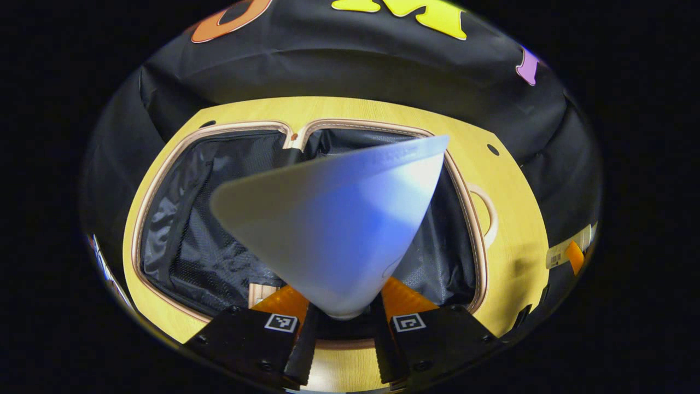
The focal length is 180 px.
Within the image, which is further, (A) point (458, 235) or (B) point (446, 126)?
(B) point (446, 126)

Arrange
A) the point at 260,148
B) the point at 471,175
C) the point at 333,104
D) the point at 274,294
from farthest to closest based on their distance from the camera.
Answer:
the point at 333,104 > the point at 471,175 > the point at 260,148 > the point at 274,294

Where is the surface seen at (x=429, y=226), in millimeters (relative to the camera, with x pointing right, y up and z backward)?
(106, -42, -211)

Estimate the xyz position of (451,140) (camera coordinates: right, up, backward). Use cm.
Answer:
(27.7, 18.0, -38.4)

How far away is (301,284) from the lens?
74mm

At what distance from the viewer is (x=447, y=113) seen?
0.439 meters

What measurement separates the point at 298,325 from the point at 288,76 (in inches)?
20.39

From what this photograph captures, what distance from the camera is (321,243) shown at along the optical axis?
0.064 m

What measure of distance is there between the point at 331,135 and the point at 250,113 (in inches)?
10.70

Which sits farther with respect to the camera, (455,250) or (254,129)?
(254,129)

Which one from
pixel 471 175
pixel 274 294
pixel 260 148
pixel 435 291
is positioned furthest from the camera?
pixel 471 175

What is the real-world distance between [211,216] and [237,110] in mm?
368

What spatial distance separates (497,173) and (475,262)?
0.378 meters

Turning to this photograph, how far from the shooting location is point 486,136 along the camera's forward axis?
0.450m

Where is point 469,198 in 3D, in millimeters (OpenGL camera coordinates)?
(147, 0, -175)

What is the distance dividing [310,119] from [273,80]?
0.191 m

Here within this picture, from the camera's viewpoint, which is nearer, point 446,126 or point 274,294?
point 274,294

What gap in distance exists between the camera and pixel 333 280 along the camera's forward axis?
0.248 feet

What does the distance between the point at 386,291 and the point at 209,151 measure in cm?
31.1

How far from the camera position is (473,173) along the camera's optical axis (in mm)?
332

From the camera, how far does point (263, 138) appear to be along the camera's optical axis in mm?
228

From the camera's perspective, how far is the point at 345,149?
0.924 ft

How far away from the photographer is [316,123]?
0.782 feet
